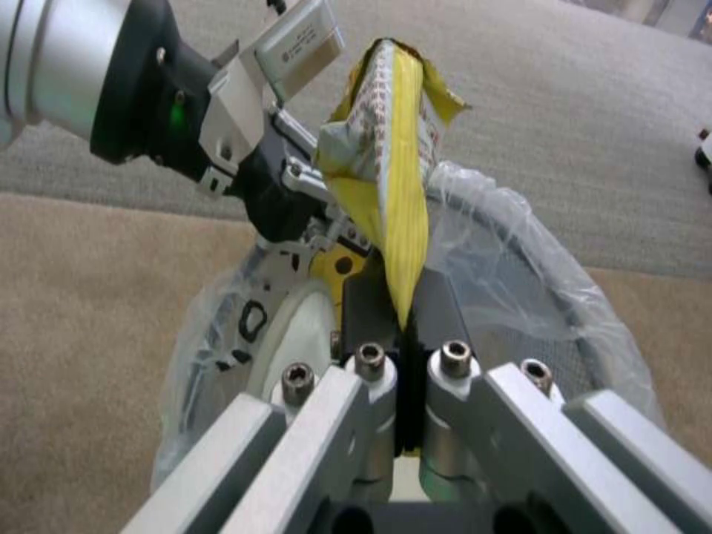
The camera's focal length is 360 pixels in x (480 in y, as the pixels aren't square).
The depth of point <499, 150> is 105.4 centimeters.
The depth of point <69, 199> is 62.6 centimeters.
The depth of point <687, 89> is 192.7 centimeters.
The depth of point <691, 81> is 205.2 centimeters.
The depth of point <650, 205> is 106.8 centimeters.
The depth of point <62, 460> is 41.4 centimeters.
